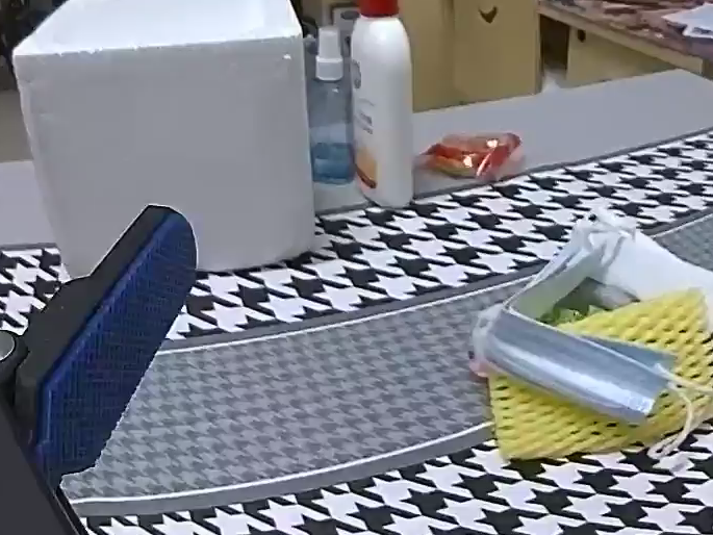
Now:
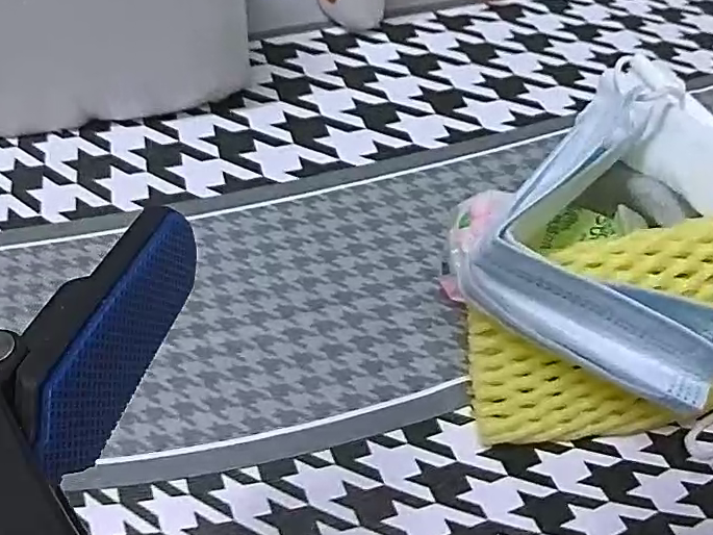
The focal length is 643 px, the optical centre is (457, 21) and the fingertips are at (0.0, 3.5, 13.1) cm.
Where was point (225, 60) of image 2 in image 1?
[298, 229]
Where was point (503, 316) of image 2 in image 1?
[511, 367]
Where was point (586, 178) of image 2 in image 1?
[563, 286]
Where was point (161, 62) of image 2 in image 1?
[252, 229]
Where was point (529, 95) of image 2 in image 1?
[526, 248]
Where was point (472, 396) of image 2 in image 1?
[494, 428]
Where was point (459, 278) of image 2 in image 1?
[481, 354]
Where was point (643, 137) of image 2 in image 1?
[604, 260]
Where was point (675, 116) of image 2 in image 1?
[627, 245]
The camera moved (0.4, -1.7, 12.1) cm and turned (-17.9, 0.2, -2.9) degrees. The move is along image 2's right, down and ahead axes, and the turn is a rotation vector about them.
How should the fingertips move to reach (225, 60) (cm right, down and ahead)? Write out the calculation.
Same point in image 1: (298, 229)
Lens distortion: large, but it has little effect on this depth
Corrected for the turn = (298, 229) rotated by (17.9, -0.2, 2.9) degrees = (298, 14)
Parallax in x = 298 - 225 = 73 px
Pixels from centre = 298 - 457 = -159 px
Depth = (focal length * move right - pixels from centre * move ahead) / parallax = (643 * 0.4 - (-159) * 12.1) / 73 = (257.2 - (-1923.9)) / 73 = 2181.1 / 73 = 29.9 cm
Right of the camera: about -11.3 cm
Down from the camera: about 1.9 cm
Offset = (right, down, depth) - fingertips = (-11.3, 1.9, 29.9) - (0.0, 3.5, 13.1) = (-11.3, -1.6, 16.8) cm
If I closed now, would that point be between the fingertips? no
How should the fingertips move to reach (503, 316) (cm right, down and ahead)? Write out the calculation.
Same point in image 1: (511, 367)
Lens distortion: too large to triangulate
Estimated depth: about 17.7 cm
Right of the camera: about 1.4 cm
Down from the camera: about 8.8 cm
Offset = (right, down, depth) - fingertips = (1.4, 8.8, 17.7) - (0.0, 3.5, 13.1) = (1.4, 5.3, 4.6) cm
If I closed now, would that point be between the fingertips? no
